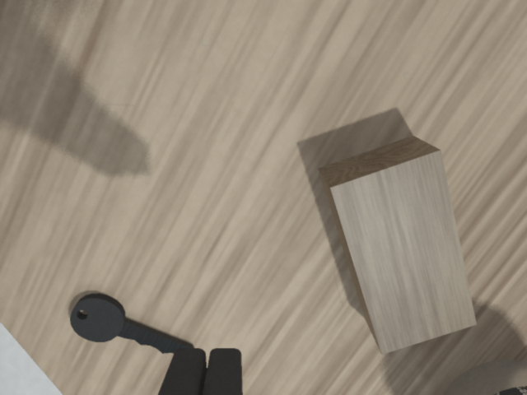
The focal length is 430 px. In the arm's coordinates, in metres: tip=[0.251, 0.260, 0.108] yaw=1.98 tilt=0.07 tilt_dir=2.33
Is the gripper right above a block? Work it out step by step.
Block: at (401, 242)
Going straight down, the gripper lands at: (220, 235)
Gap right in the picture ≈ 0.058 m
Gap up in the picture ≈ 0.004 m
Picture right, in the arm's axes = (cos(yaw), sin(yaw)) = (cos(1.98), sin(1.98)) = (-0.398, 0.917)
Picture up, in the arm's axes = (-sin(yaw), cos(yaw)) = (-0.917, -0.398)
Move = gap right · picture right + gap up · picture up = 0.058 · (-0.398, 0.917) + 0.004 · (-0.917, -0.398) = (-0.027, 0.052) m
Target = tip + move = (0.251, 0.260) + (-0.027, 0.052) = (0.224, 0.312) m
Distance to move = √((-0.027)² + 0.052²) = 0.059 m
Lined up (within 0.02 m)? 0.059 ≥ 0.02, so no
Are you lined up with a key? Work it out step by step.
Key: at (115, 323)
Going straight down, the gripper lands at: (220, 235)
Gap right in the picture ≈ -0.039 m
Gap up in the picture ≈ -0.033 m
Picture right, in the arm's axes = (cos(yaw), sin(yaw)) = (cos(1.98), sin(1.98)) = (-0.398, 0.917)
Picture up, in the arm's axes = (-sin(yaw), cos(yaw)) = (-0.917, -0.398)
Move = gap right · picture right + gap up · picture up = -0.039 · (-0.398, 0.917) + (-0.033) · (-0.917, -0.398) = (0.046, -0.023) m
Target = tip + move = (0.251, 0.260) + (0.046, -0.023) = (0.297, 0.237) m
Distance to move = √(0.046² + (-0.023)²) = 0.051 m
Lined up (within 0.02 m)? 0.051 ≥ 0.02, so no
